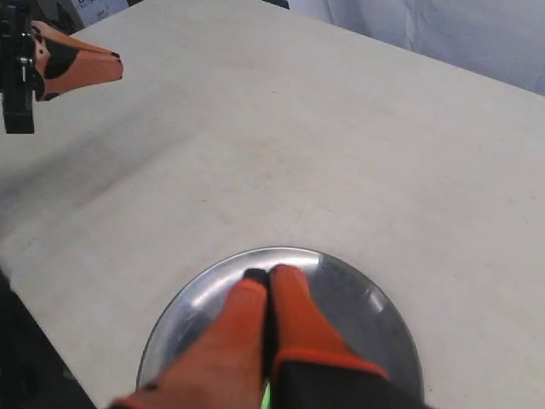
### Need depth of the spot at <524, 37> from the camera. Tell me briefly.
67.7 centimetres, roughly.

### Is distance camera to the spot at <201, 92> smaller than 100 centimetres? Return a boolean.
true

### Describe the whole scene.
A shiny round metal dish sits on a pale tabletop, with orange and black gripper fingers in front of it. Another orange and black gripper reaches in at the upper left. Pale fabric-like material is visible at the upper right, and a dark area lies beyond the table at the lower left.

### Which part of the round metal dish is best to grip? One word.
Rim

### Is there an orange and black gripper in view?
Yes, an orange and black gripper is in view.

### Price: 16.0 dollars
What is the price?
The price is 16.0 dollars.

